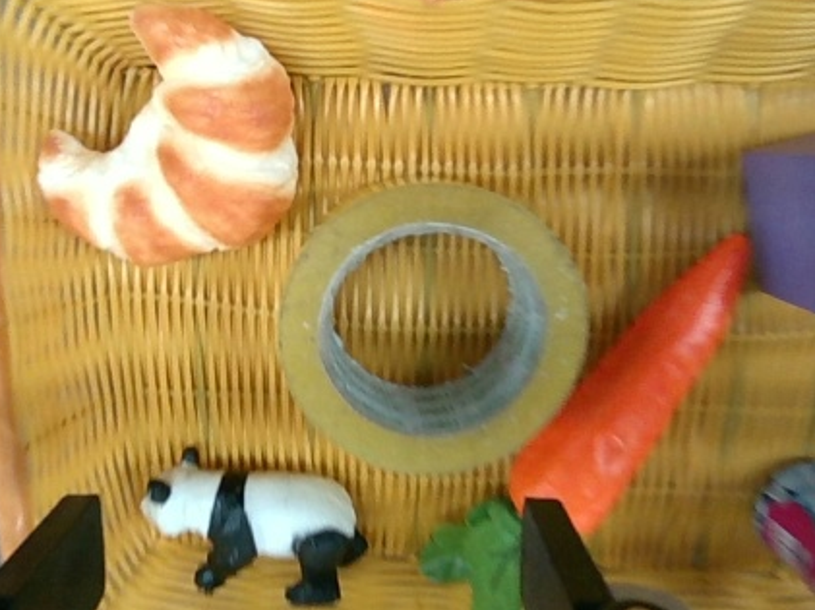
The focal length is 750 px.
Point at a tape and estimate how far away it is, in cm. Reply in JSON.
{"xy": [461, 423], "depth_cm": 29.0}
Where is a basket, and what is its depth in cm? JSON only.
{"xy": [595, 88], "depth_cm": 30.6}
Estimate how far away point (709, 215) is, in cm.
31.2
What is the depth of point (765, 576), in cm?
33.3
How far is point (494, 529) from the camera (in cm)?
30.8
